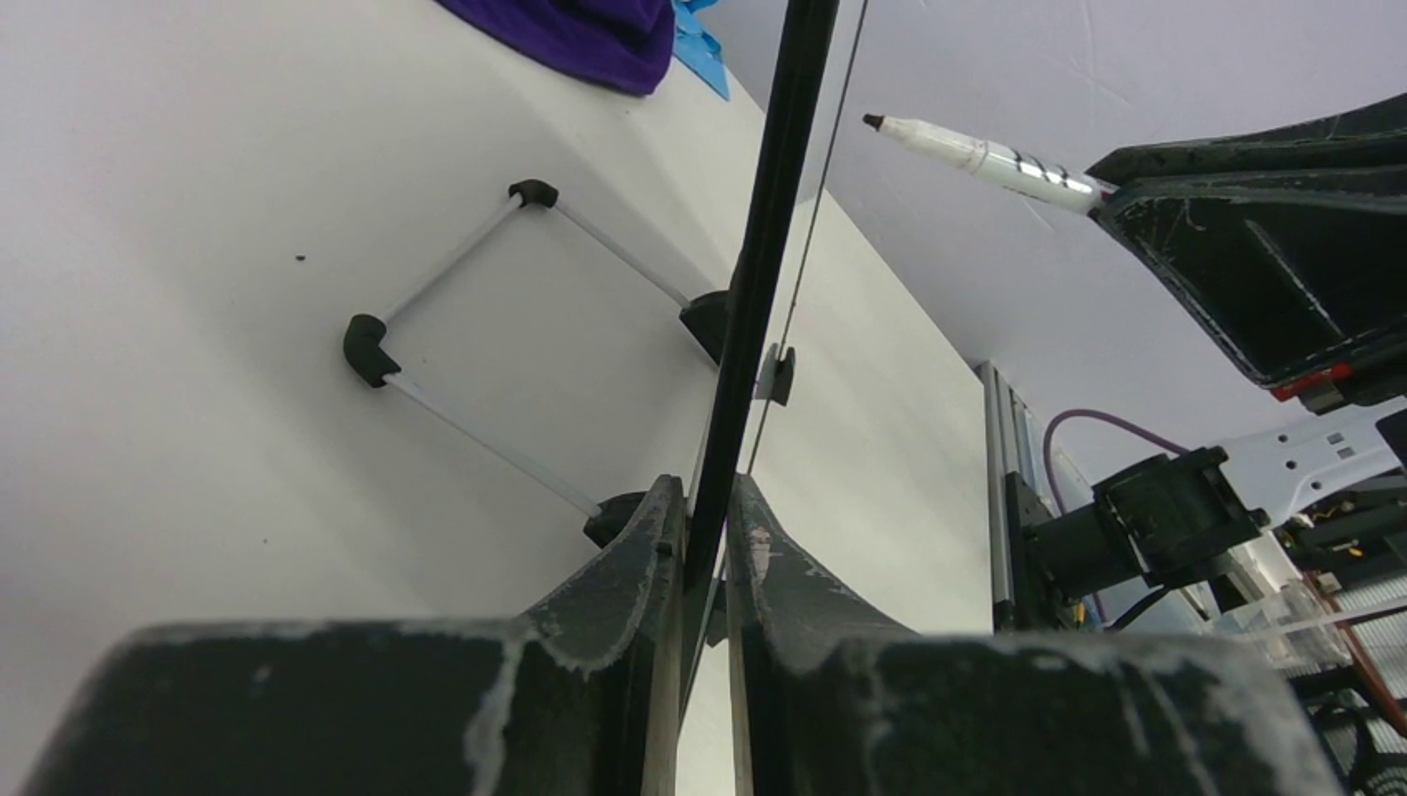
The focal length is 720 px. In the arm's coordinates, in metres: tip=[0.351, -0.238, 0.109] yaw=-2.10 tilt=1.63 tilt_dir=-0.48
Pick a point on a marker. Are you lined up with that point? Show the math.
Marker: at (1042, 181)
Spot straight below the gripper: (472, 652)
Gap right in the image ≈ 0.053 m
Gap up in the image ≈ 0.086 m
Image right, in the arm's axes = (cos(yaw), sin(yaw)) = (cos(-2.10), sin(-2.10)) = (-0.505, -0.863)
Image up, in the arm's axes = (-sin(yaw), cos(yaw)) = (0.863, -0.505)
Move = gap right * image right + gap up * image up = 0.053 * (-0.505, -0.863) + 0.086 * (0.863, -0.505) = (0.047, -0.089) m
Target = tip + move = (0.351, -0.238) + (0.047, -0.089) = (0.398, -0.327) m
Distance to move = sqrt(0.047^2 + (-0.089)^2) = 0.101 m
Lined up (within 0.02 m)? 0.101 >= 0.02, so no
